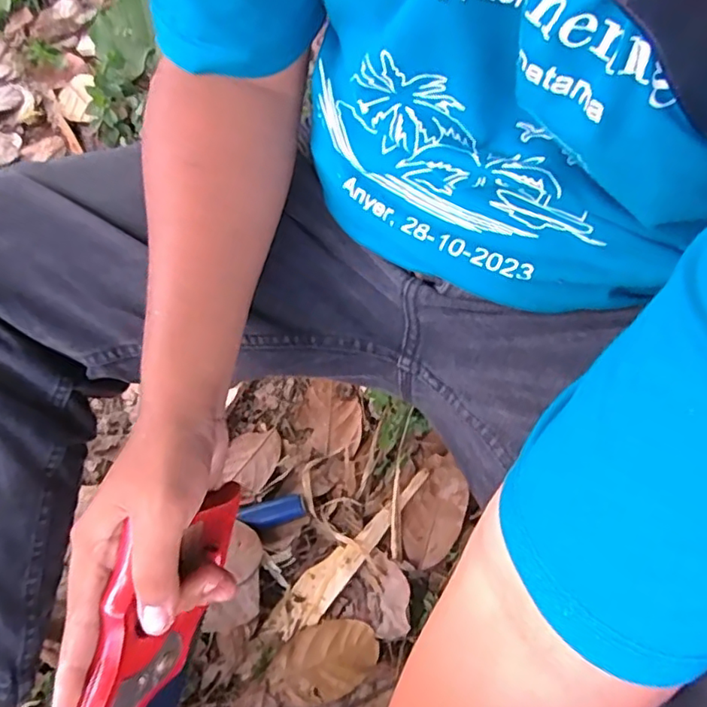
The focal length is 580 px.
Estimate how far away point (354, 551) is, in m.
0.567
